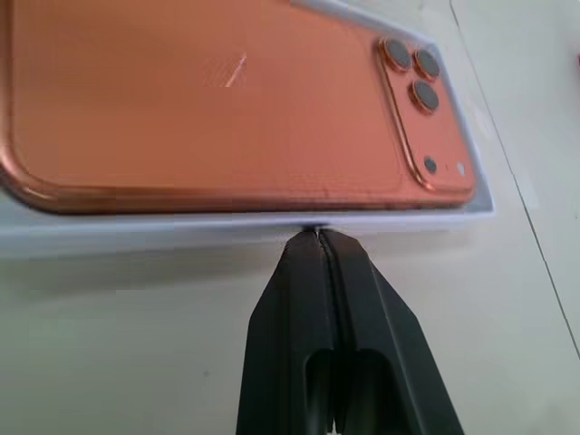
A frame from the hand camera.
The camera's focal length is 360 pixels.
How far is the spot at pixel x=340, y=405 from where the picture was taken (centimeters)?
~6.3 centimeters
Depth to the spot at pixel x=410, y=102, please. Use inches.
~5.7 inches
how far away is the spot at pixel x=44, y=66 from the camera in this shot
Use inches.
~3.0 inches
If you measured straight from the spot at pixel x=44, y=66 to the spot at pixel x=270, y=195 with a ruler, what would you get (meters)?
~0.058 meters
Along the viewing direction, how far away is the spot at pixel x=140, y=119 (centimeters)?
~8.5 centimeters
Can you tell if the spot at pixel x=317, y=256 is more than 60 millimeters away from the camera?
yes
